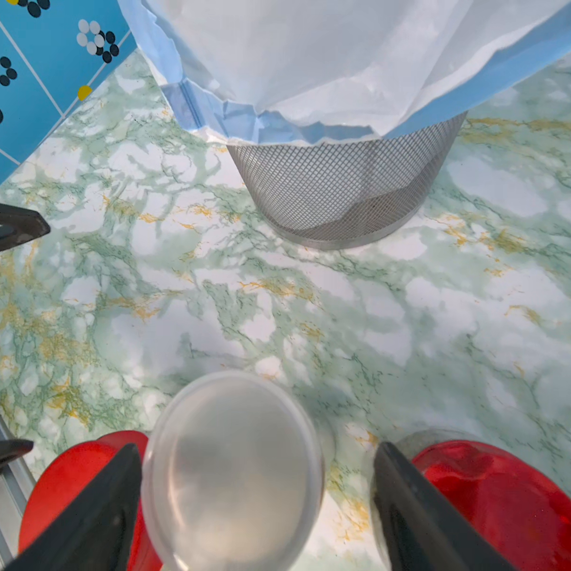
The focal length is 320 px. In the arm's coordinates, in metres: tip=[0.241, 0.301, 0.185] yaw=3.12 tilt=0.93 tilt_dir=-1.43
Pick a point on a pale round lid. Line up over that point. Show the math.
Pale round lid: pixel (232, 465)
Where the gripper would land: (252, 460)
Gap right in the picture ~ -0.007 m
Gap up in the picture ~ -0.002 m
Picture right, in the arm's axes = (cos(yaw), sin(yaw)) = (cos(3.12), sin(3.12)) = (-1.000, 0.022)
Picture up, in the arm's axes = (-sin(yaw), cos(yaw)) = (-0.022, -1.000)
Move = gap right * picture right + gap up * picture up = -0.007 * (-1.000, 0.022) + (-0.002) * (-0.022, -1.000) = (0.007, 0.002) m
New position = tip + move = (0.241, 0.301) + (0.007, 0.002) = (0.248, 0.303) m
Length of the move = sqrt(0.007**2 + 0.002**2) = 0.007 m
Lined up to begin with (within 0.02 m)? 0.007 < 0.02, so yes
